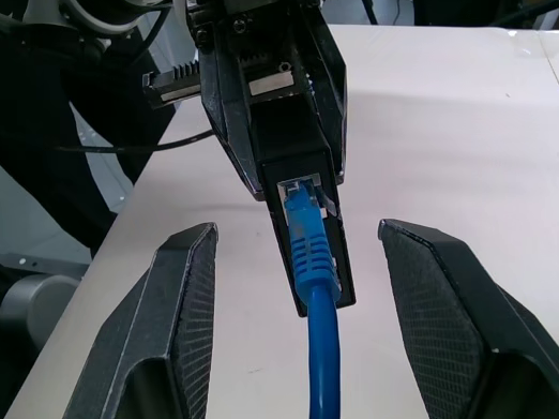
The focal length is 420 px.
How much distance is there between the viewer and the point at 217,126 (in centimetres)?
13.4

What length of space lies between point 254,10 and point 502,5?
1142 millimetres

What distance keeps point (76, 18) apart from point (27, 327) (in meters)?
0.274

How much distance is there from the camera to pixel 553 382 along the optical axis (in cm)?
5.8

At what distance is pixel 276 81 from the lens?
137 millimetres

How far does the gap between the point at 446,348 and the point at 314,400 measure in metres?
0.024

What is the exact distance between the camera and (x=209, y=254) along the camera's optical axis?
4.18 inches

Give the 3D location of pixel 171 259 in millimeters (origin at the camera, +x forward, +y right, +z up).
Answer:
(78, -20, -9)

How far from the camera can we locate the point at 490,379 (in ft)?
0.202

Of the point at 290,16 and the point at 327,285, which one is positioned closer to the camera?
the point at 327,285

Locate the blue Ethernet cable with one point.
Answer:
(316, 328)

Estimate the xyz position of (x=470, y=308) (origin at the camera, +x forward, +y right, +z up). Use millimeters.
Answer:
(66, 29, -15)

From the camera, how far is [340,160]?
0.128m

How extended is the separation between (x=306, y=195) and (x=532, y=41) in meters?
0.545

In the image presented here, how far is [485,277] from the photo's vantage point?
72 millimetres

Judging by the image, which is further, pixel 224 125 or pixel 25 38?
pixel 25 38

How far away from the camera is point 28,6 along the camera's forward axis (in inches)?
9.74

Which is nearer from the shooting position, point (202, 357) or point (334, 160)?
point (202, 357)
